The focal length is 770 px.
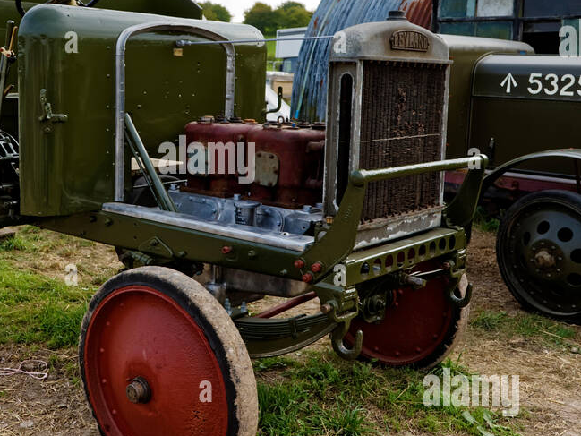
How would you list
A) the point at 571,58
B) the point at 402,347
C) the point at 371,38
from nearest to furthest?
the point at 371,38 < the point at 402,347 < the point at 571,58

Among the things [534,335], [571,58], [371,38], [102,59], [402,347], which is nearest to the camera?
[371,38]

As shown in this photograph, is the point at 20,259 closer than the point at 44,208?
No

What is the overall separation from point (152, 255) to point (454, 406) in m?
1.86

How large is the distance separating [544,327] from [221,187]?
3.02 meters

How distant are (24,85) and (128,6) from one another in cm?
190

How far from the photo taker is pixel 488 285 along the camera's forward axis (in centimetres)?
700

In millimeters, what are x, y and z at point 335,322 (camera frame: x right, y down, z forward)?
(182, 438, 3272)

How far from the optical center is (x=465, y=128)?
732 centimetres

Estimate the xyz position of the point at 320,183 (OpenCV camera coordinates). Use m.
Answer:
(0.14, -0.18, 3.87)

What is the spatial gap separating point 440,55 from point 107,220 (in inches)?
73.6

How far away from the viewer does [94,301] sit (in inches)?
137

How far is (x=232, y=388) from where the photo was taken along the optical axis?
303cm

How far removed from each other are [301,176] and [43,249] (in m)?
4.43

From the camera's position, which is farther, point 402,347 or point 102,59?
point 402,347

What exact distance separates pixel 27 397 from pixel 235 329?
177 centimetres

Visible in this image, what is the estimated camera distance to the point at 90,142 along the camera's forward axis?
4.01 m

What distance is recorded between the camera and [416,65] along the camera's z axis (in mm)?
3713

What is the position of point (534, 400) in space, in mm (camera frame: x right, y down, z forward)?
(1390, 1051, 4637)

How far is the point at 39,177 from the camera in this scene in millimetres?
3868

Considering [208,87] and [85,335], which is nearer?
[85,335]

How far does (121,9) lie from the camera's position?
553 centimetres

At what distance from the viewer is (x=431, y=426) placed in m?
4.11
